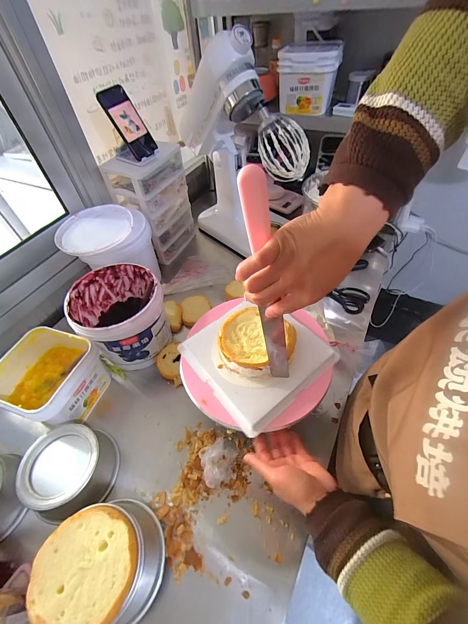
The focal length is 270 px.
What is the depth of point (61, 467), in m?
0.48
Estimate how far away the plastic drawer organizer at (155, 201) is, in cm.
87.3
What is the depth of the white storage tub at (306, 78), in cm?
81.0
